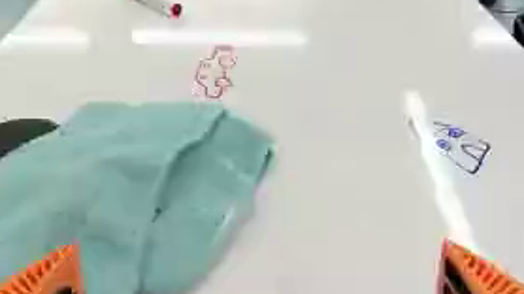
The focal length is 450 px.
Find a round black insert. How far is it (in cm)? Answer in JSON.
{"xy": [2, 146], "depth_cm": 34.1}
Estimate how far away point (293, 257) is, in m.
0.29
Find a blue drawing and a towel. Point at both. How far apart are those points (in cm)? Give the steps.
Blue drawing: pixel (460, 146), depth ≈ 37.4 cm
Towel: pixel (98, 204), depth ≈ 27.1 cm
Gap in the image plane ≈ 26.7 cm
Depth gap = 37.4 - 27.1 = 10.3 cm
Distance = √(gap in the image plane² + depth gap²) = √(26.7² + 10.3²) = 28.6 cm
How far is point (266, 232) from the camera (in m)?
0.30
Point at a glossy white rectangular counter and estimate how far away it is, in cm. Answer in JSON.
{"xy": [334, 289], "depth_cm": 26.8}
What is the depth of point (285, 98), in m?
0.43
